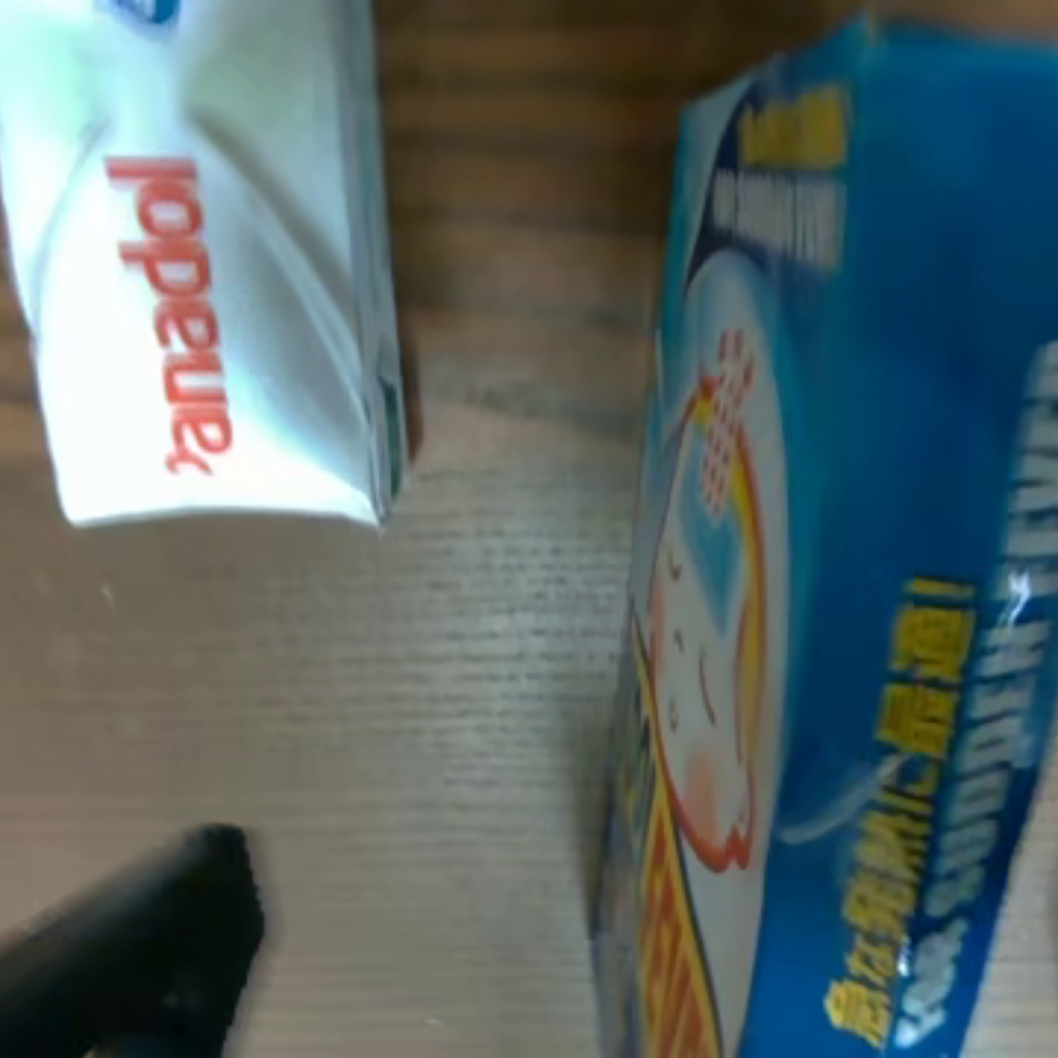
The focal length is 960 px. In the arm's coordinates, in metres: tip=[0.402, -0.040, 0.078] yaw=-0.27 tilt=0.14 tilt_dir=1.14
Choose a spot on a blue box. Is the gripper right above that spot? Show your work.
Blue box: at (941, 195)
Where the gripper would land: (625, 565)
Error right in the picture ≈ 0.018 m
Error up in the picture ≈ 0.063 m
Picture right, in the arm's axes = (cos(yaw), sin(yaw)) = (cos(-0.27), sin(-0.27)) = (0.964, -0.267)
Picture up, in the arm's axes = (-sin(yaw), cos(yaw)) = (0.267, 0.964)
Move = error right × picture right + error up × picture up = 0.018 × (0.964, -0.267) + 0.063 × (0.267, 0.964) = (0.034, 0.056) m
New position = tip + move = (0.402, -0.040) + (0.034, 0.056) = (0.436, 0.016) m
Length of the move = √(0.034² + 0.056²) = 0.066 m
Lined up (within 0.02 m)? 0.066 ≥ 0.02, so no
